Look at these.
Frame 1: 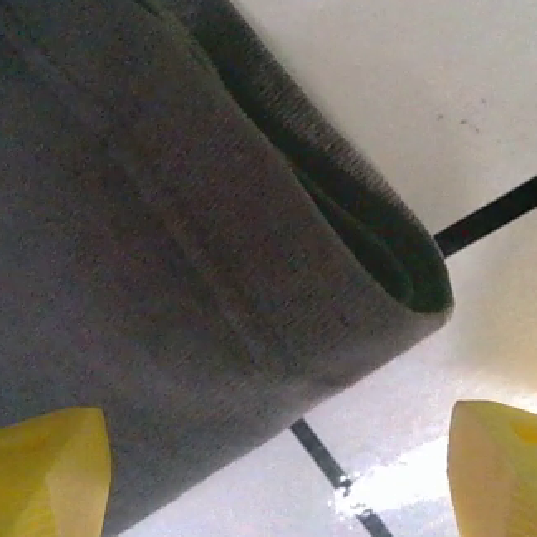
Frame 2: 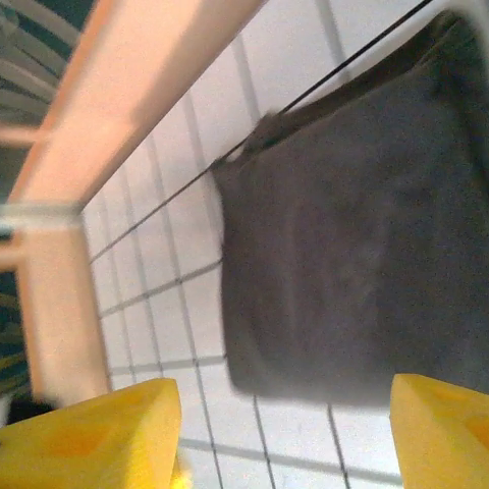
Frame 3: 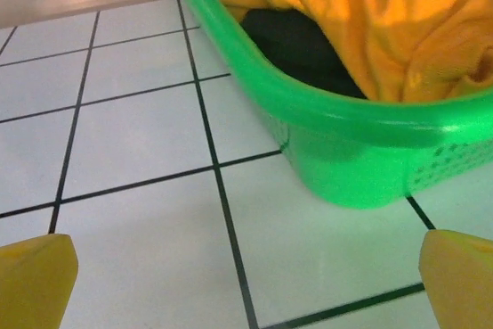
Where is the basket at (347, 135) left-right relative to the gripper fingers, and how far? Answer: 31 mm right.
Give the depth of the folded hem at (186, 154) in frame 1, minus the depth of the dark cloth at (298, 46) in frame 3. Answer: -80 mm.
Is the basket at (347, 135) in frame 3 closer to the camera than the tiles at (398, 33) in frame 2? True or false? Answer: True.
